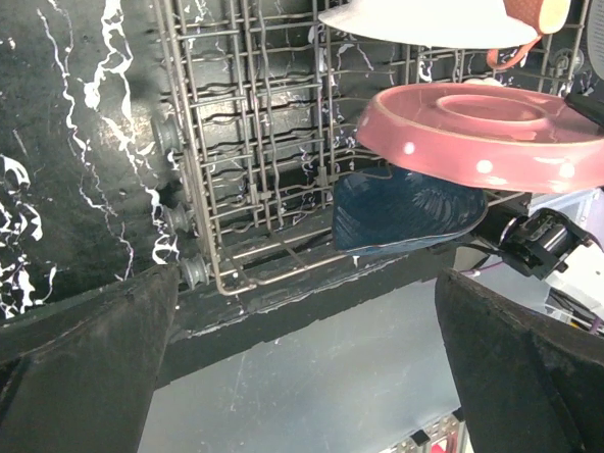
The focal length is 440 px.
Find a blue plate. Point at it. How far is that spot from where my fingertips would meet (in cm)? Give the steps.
Where the fingertips would meet: at (304, 273), depth ≈ 14.9 cm
Blue plate: at (404, 210), depth ≈ 47.3 cm
Forward = object depth − fingertip depth = 47.3 − 14.9 = 32.4 cm
Right of the fingertips ≈ 10.2 cm
Down from the fingertips ≈ -2.8 cm
Total distance = √(forward² + right² + down²) = √(32.4² + 10.2² + (-2.8)²) = 34.1 cm
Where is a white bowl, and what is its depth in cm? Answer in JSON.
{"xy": [413, 7], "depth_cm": 32.5}
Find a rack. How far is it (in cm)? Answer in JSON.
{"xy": [272, 83], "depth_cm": 43.3}
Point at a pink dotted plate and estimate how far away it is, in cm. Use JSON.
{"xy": [489, 137], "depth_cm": 26.3}
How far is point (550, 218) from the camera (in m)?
0.57
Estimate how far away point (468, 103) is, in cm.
32.3
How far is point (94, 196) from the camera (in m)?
0.40
